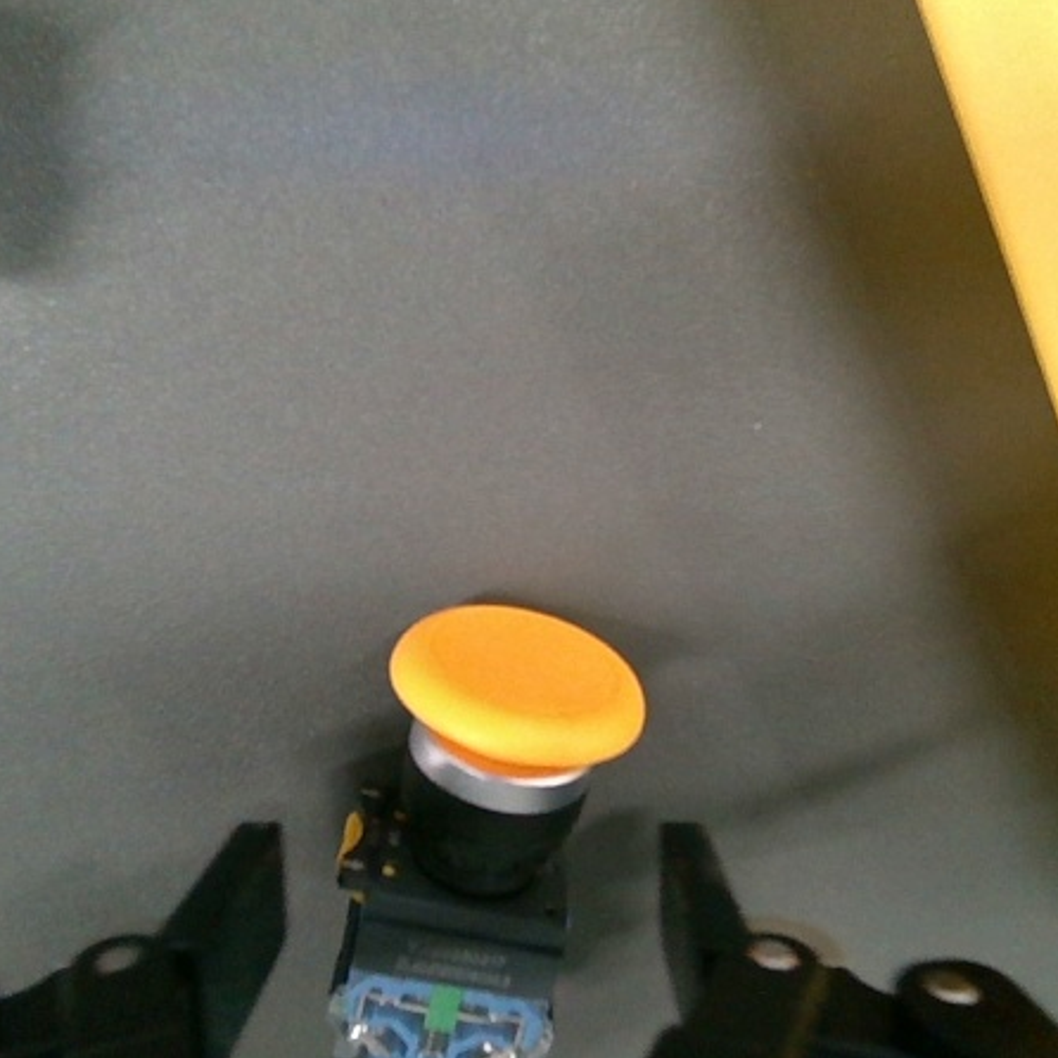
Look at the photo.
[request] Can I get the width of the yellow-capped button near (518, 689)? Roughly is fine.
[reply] Roughly 4 centimetres
